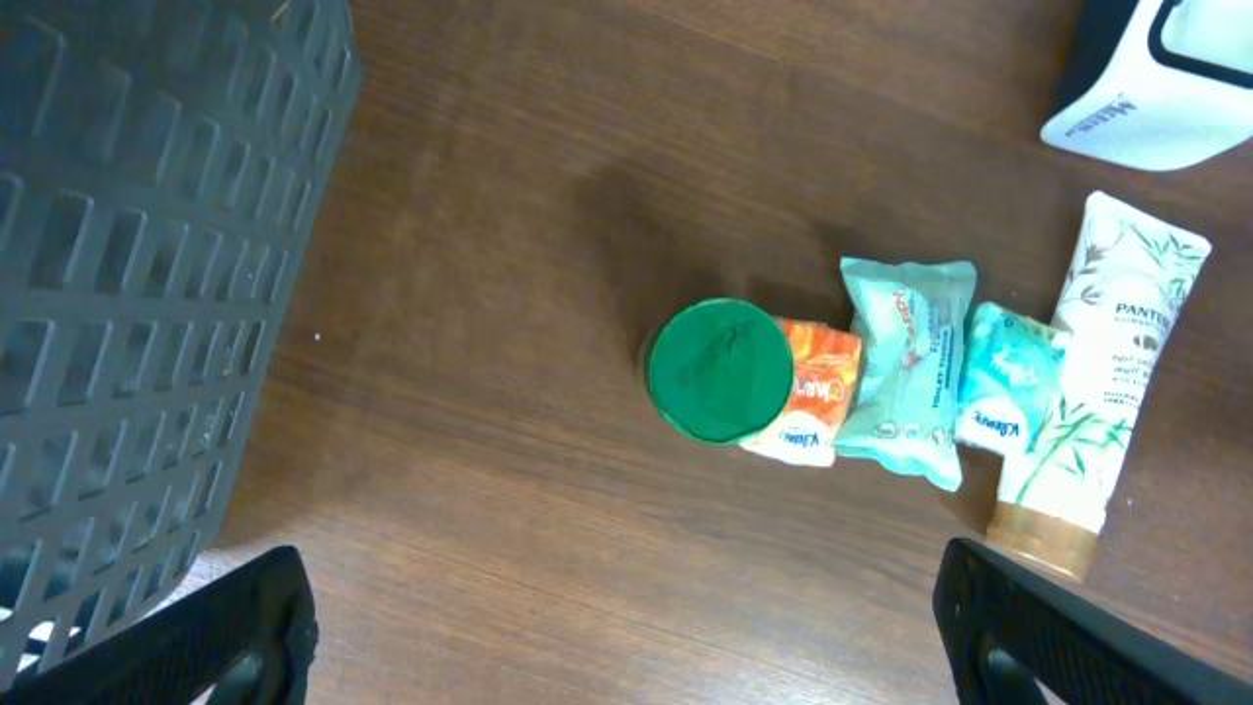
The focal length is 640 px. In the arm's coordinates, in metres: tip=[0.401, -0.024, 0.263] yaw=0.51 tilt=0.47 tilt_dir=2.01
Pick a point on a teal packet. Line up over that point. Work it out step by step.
Teal packet: pixel (911, 296)
Where the gripper would land: (609, 418)
Gap right in the picture ≈ 0.159 m
Gap up in the picture ≈ 0.069 m
Picture right, in the arm's axes = (cos(yaw), sin(yaw)) = (cos(0.51), sin(0.51)) = (0.873, 0.488)
Picture up, in the arm's axes = (-sin(yaw), cos(yaw)) = (-0.488, 0.873)
Move = gap right × picture right + gap up × picture up = 0.159 × (0.873, 0.488) + 0.069 × (-0.488, 0.873) = (0.105, 0.138) m
Target = tip + move = (0.401, -0.024) + (0.105, 0.138) = (0.506, 0.114) m
Distance to move = √(0.105² + 0.138²) = 0.173 m
Lined up before moving (within 0.02 m)? 0.173 ≥ 0.02, so no
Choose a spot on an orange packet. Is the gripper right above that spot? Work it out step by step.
Orange packet: pixel (793, 441)
Where the gripper would land: (609, 418)
Gap right in the picture ≈ 0.099 m
Gap up in the picture ≈ -0.009 m
Picture right, in the arm's axes = (cos(yaw), sin(yaw)) = (cos(0.51), sin(0.51)) = (0.873, 0.488)
Picture up, in the arm's axes = (-sin(yaw), cos(yaw)) = (-0.488, 0.873)
Move = gap right × picture right + gap up × picture up = 0.099 × (0.873, 0.488) + (-0.009) × (-0.488, 0.873) = (0.091, 0.040) m
Target = tip + move = (0.401, -0.024) + (0.091, 0.040) = (0.492, 0.016) m
Distance to move = √(0.091² + 0.040²) = 0.099 m
Lined up (within 0.02 m)? 0.099 ≥ 0.02, so no
